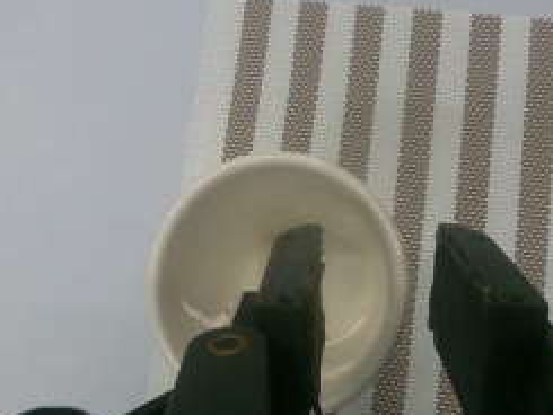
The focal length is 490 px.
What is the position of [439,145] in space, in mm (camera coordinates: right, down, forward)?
(61, -23, 180)

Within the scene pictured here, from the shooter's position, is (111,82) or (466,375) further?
(111,82)

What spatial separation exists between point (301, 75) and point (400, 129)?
0.044m

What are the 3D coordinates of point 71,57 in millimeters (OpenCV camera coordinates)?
(-83, -61, 215)

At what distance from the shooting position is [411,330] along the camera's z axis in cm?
17.0

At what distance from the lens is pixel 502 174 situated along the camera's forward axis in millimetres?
173

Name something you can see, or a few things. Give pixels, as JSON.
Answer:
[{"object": "white cup", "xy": [229, 253]}]

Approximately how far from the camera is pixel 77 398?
191 millimetres

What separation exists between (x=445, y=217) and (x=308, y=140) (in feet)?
0.195

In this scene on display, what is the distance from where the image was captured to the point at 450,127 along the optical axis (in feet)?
0.590

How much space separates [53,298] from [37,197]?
4.1cm

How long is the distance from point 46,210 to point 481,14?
0.187 m

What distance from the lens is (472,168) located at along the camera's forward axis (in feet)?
0.577

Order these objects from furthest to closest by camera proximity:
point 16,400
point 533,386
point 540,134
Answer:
point 16,400 → point 540,134 → point 533,386

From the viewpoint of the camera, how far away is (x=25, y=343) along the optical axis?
198 mm

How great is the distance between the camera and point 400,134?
183 mm

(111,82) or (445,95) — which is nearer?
(445,95)

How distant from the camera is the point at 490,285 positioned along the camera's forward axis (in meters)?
0.072
